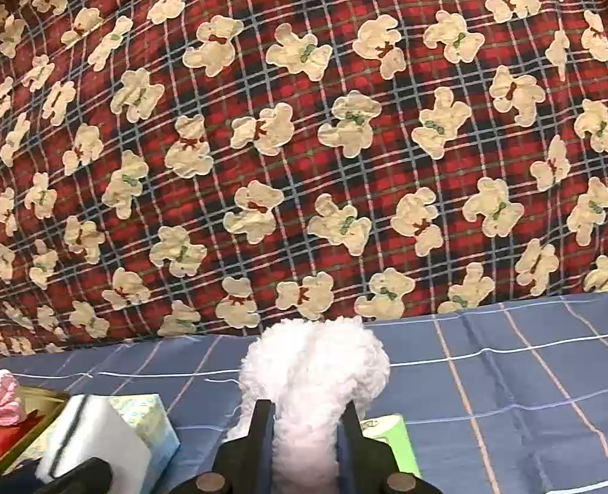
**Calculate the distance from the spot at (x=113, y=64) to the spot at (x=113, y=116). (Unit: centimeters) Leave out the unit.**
7.3

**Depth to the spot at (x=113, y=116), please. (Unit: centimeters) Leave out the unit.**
40.1

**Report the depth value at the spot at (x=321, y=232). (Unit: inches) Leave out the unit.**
16.9

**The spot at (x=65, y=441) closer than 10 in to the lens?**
yes

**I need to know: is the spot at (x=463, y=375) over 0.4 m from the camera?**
no

